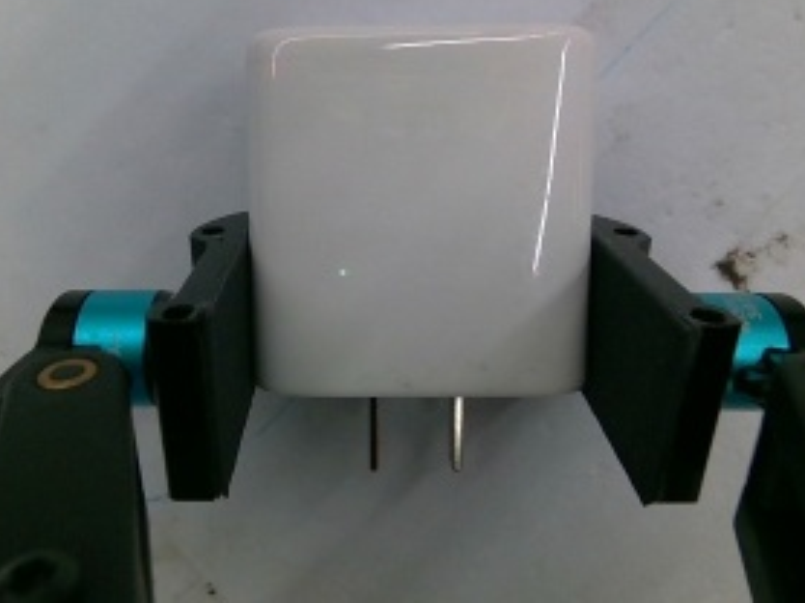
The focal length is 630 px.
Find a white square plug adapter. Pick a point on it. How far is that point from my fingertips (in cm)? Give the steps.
Where the fingertips would meet: pixel (410, 297), depth: about 11.4 cm
White square plug adapter: pixel (421, 123), depth: about 7.7 cm
Ahead = object depth - fingertip depth = 7.7 - 11.4 = -3.7 cm
Right of the fingertips: about -0.2 cm
Down from the fingertips: about -2.4 cm
Distance = sqrt(ahead^2 + right^2 + down^2) = sqrt((-3.7)^2 + (-0.2)^2 + (-2.4)^2) = 4.4 cm
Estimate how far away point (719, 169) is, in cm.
10.6
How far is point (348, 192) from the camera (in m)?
0.08
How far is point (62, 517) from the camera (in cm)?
5.1
